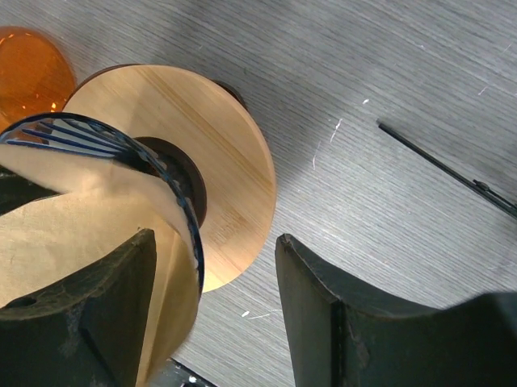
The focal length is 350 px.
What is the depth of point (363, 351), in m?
0.059
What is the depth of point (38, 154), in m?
0.104
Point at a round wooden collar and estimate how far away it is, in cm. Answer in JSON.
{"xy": [161, 102], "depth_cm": 15.6}
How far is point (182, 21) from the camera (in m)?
0.232
